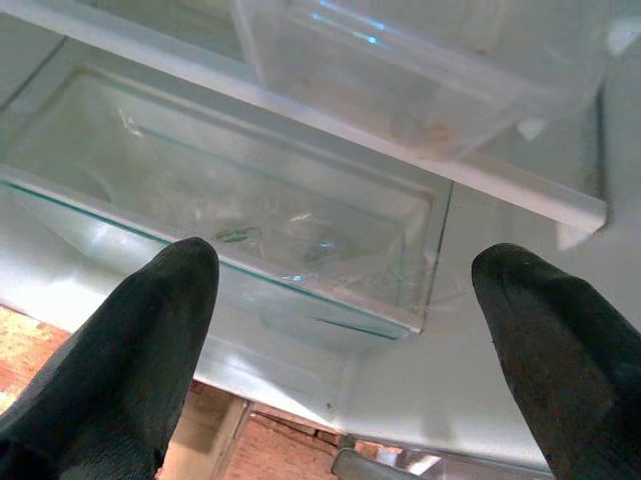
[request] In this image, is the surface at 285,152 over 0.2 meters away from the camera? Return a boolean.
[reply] True
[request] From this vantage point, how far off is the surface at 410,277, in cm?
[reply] 31.0
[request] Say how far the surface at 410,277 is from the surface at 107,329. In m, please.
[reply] 0.269
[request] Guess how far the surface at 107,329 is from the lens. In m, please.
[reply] 0.062
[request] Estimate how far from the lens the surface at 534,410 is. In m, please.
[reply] 0.077
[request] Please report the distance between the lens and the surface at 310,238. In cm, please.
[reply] 36.4
